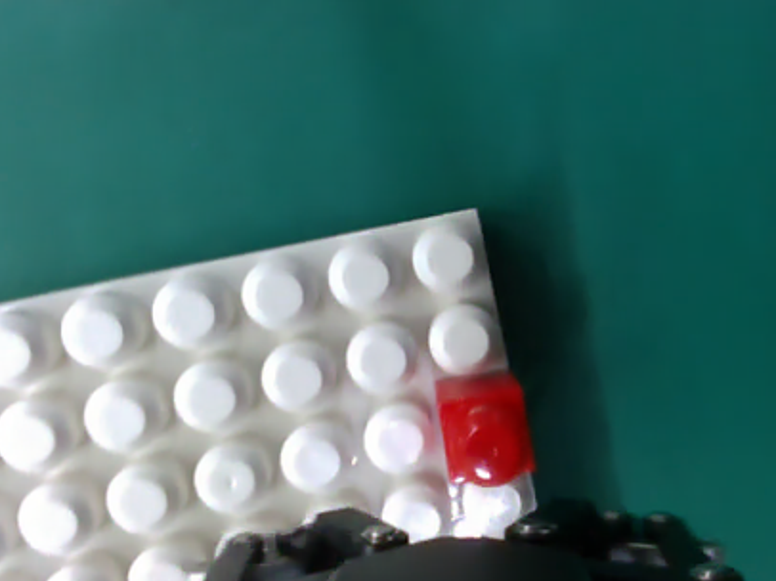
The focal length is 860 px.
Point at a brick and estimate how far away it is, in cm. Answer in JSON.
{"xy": [484, 430], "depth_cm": 30.7}
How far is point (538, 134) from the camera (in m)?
0.352
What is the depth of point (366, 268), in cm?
33.0
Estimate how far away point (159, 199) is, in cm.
33.6
